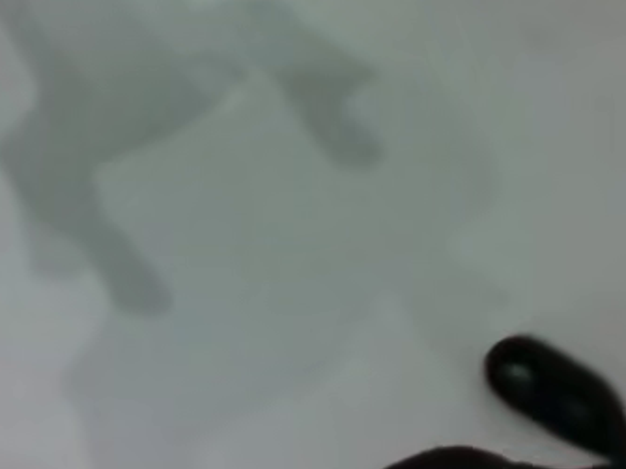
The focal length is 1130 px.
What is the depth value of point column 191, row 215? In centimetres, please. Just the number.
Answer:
31.7
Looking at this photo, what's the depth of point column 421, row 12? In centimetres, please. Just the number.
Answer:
34.9
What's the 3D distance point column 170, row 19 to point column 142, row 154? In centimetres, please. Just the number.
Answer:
5.5
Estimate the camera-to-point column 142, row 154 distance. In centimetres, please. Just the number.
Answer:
33.2
